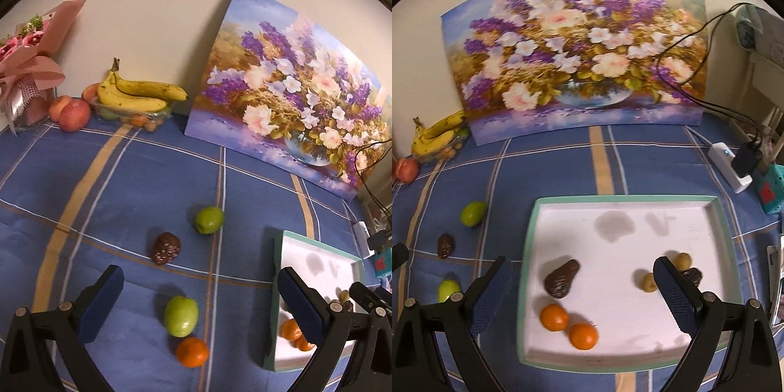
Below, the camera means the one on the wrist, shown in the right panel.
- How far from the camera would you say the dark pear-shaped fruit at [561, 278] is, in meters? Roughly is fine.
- The depth is 0.20m.
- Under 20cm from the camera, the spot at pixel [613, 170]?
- no
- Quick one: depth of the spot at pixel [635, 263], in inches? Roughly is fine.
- It's about 9in away.
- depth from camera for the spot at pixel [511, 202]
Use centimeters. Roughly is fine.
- Somewhere near 30cm.
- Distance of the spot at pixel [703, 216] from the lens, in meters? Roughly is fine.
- The spot at pixel [703, 216] sits about 0.26m away.
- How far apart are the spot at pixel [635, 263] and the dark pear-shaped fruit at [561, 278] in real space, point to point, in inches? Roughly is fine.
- ~4in
